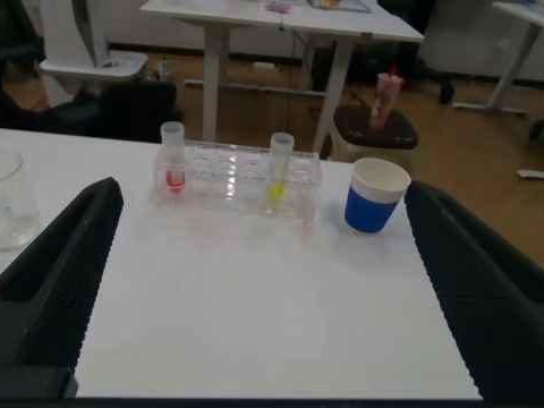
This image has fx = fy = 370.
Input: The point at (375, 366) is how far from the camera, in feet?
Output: Close to 1.3 feet.
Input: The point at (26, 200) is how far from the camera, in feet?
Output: Close to 1.4 feet.
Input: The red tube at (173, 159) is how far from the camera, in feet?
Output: Close to 1.6 feet.
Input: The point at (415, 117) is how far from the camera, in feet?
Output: Close to 8.8 feet.
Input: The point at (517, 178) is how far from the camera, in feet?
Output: Close to 7.2 feet.
